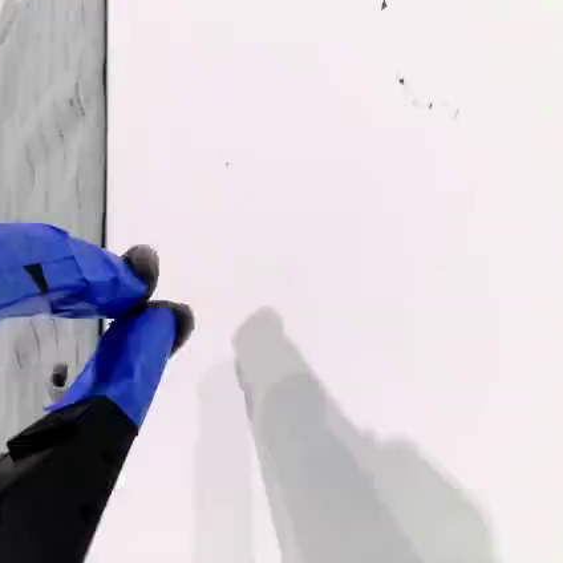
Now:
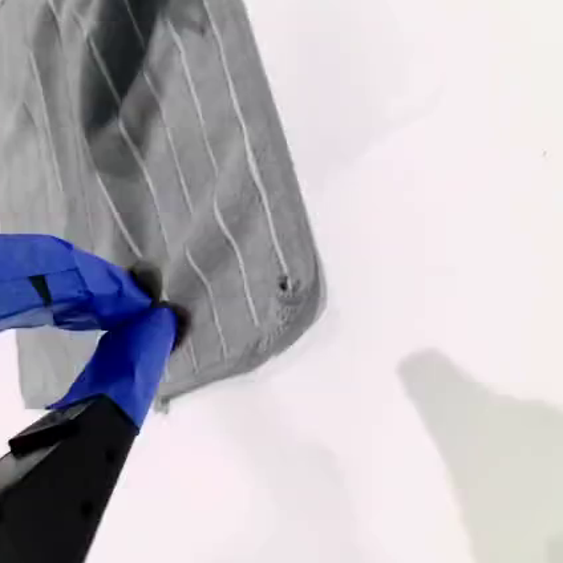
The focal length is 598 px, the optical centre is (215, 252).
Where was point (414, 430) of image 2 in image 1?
[139, 459]
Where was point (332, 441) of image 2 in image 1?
hidden
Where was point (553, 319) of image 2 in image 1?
[221, 328]
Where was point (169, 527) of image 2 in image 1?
out of view
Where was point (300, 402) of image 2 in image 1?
hidden
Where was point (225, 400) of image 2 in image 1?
hidden
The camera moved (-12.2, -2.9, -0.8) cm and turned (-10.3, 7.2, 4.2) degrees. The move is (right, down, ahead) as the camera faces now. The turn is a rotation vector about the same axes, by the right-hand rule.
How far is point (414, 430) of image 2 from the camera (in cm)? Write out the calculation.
Same point in image 1: (139, 459)
Lens distortion: small
Without the rotation = (139, 459) rotated by (10.3, -7.2, -4.2) degrees = (77, 355)
Disparity in x = 77 - 414 = -337 px
Pixels from centre = 77 - 215 = -138 px
Depth = (focal length * move right - pixels from centre * move ahead) / disparity = (598 * (-12.2) - (-138) * (-0.8)) / (-337) = (-7295.6 - 110.4) / (-337) = -7406 / (-337) = 22.0 cm
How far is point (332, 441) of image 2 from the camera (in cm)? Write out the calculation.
Same point in image 1: hidden, so can't triangulate
Depth by eye ~ 24.9 cm
